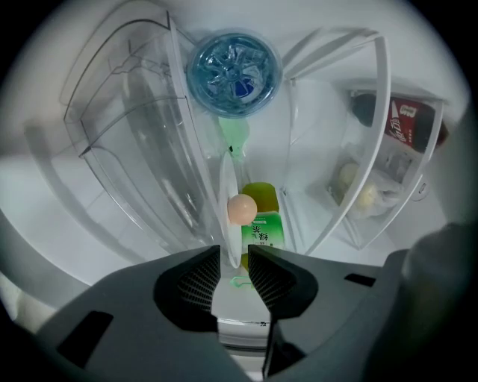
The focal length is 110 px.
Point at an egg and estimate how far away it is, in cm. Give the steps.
Pixel: (240, 209)
Edges: (242, 194), (242, 225)
Size in pixels = 225 - 194 = 31 px
True size ≈ 4.1 cm
Depth = focal length · true size / size in pixels = 110 · 4.1 / 31 = 14.5 cm
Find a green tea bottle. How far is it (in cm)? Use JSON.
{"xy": [262, 224], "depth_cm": 23.5}
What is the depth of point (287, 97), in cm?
24.6
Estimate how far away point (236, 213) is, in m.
0.14
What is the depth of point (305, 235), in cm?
29.8
